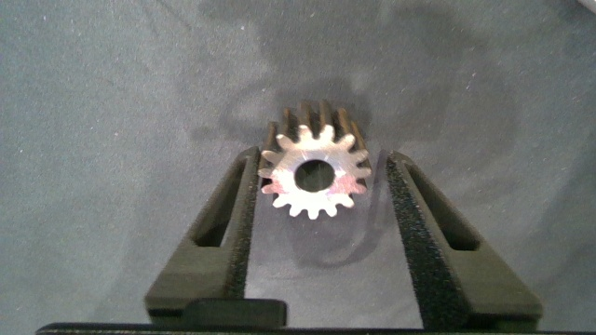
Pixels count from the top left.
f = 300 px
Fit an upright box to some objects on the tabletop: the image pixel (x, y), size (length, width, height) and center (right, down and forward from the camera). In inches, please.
- silver metal gear: [320, 159]; [1.6, 1.6, 0.9]; [0.2, -0.2, 4.8] in

